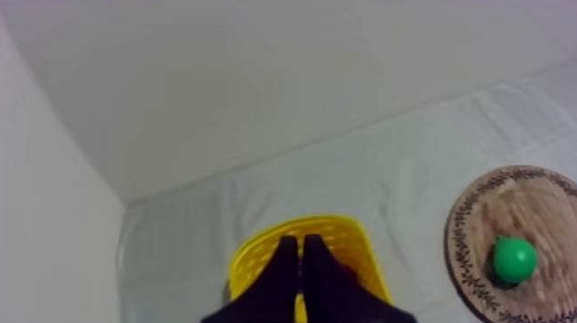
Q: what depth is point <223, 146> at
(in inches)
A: 27.1 inches
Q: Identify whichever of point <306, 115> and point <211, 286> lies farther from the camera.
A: point <306, 115>
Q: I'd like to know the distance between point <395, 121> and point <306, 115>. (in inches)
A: 7.8 inches
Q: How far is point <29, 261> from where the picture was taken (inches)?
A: 14.5 inches
